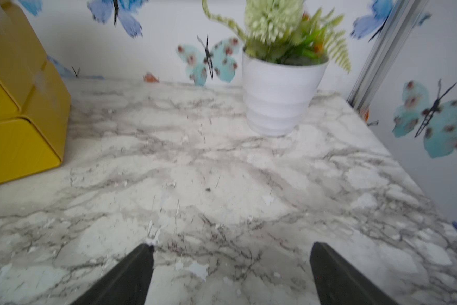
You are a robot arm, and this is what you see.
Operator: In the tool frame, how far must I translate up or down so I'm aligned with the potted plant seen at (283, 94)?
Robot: up by 5.0 centimetres
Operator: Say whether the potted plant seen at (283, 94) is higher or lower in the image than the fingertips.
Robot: higher
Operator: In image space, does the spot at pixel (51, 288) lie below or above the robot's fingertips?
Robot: below
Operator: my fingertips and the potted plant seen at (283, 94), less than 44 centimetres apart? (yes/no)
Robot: yes
